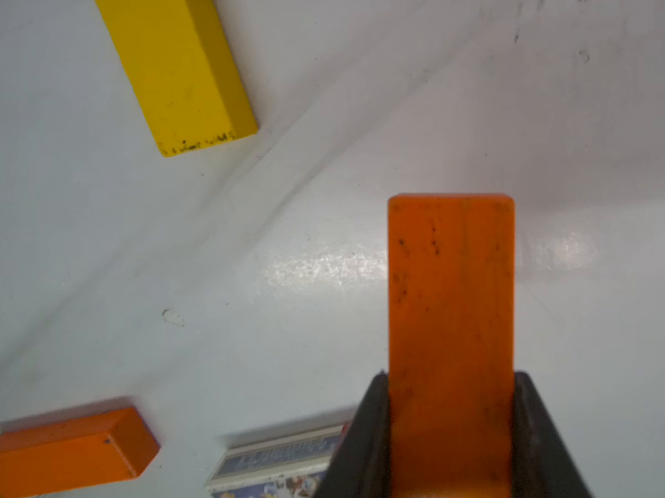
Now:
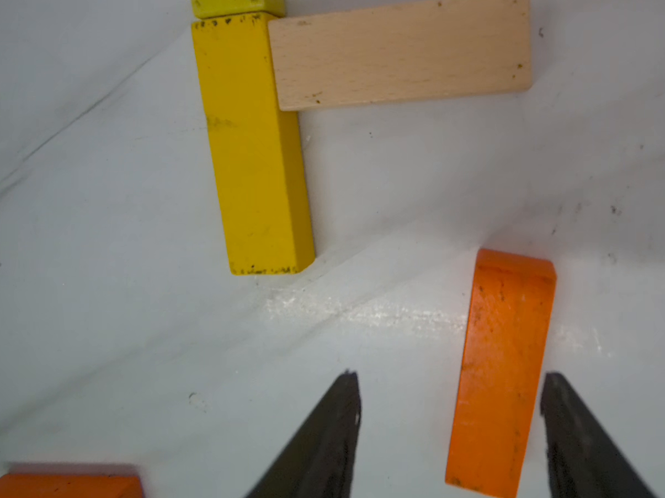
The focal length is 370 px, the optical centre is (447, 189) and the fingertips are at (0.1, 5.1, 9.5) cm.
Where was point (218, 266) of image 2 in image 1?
[148, 150]
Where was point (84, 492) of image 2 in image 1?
[80, 430]
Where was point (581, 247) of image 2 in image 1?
[549, 52]
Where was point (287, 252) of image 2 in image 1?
[218, 116]
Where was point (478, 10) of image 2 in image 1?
out of view
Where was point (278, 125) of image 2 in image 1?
out of view
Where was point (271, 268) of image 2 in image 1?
[204, 139]
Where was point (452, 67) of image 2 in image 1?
out of view
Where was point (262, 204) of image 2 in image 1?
[176, 60]
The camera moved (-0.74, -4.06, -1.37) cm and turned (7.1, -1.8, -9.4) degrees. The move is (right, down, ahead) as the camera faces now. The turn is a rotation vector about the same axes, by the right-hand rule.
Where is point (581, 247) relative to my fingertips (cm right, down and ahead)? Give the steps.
Match in image 1: (549, 52)
Lens distortion: small, but non-square pixels can throw off triangulation
Depth ≈ 13.7 cm
Right of the camera ≈ 5.0 cm
Down from the camera ≈ 2.0 cm
From the fingertips = (right, down, depth) − fingertips = (5.0, 2.0, 13.7) − (0.1, 5.1, 9.5) = (4.9, -3.1, 4.2) cm
Between the fingers? no
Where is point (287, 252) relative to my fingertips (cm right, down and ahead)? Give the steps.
Match in image 1: (218, 116)
Lens distortion: small
Without the rotation = (218, 116) rotated by (-7.1, 1.8, 9.4) degrees = (249, 130)
Disparity in y = 130 − 252 = -122 px
Pixels from centre = 130 − 189 = -59 px
Depth = (focal length × move down − pixels from centre × move ahead) ÷ disparity = (370 × (-4.06) − (-59) × (-1.37)) ÷ (-122) = (-1502.2 − 80.83) ÷ (-122) = -1583.03 ÷ (-122) = 13.0 cm
Right of the camera = (x − centre x) × depth ÷ focal length = (287 − 447) × 13.0 ÷ 370 = -5.6 cm
Down from the camera = (y − centre y) × depth ÷ focal length = (252 − 189) × 13.0 ÷ 370 = 2.2 cm
From the fingertips = (right, down, depth) − fingertips = (-5.6, 2.2, 13.0) − (0.1, 5.1, 9.5) = (-5.7, -2.9, 3.5) cm
Between the fingers? no
